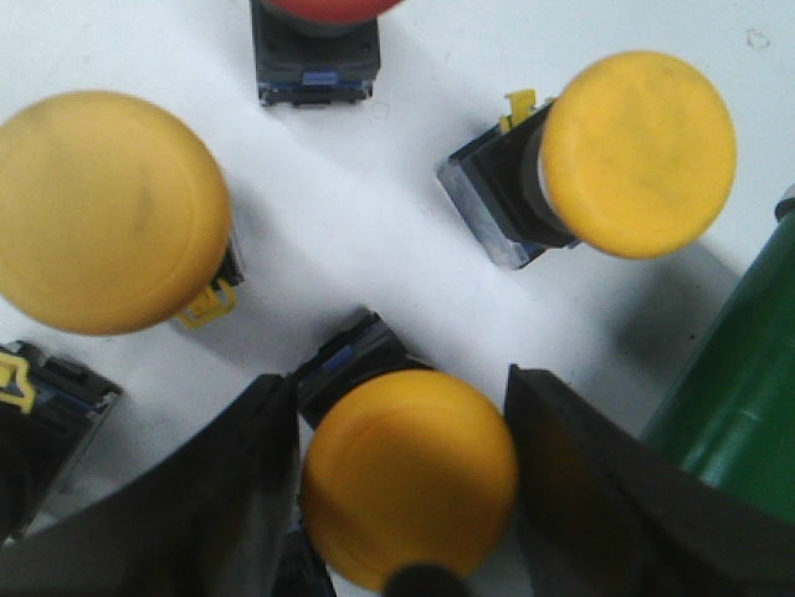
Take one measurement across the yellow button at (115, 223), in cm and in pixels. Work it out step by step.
True span: about 3.7 cm
Edges: (115, 93), (115, 332)
Span in the image = 332 - 93 = 239 px
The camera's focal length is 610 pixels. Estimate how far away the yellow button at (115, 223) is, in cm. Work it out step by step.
Distance from the camera = focal length * true span / span in the image = 610 * 3.7 / 239 = 9.4 cm
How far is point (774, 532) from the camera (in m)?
0.066
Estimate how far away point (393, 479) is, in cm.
10.2
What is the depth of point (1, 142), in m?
0.092
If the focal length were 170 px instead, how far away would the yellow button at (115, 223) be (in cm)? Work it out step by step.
Distance from the camera = focal length * true span / span in the image = 170 * 3.7 / 239 = 2.6 cm
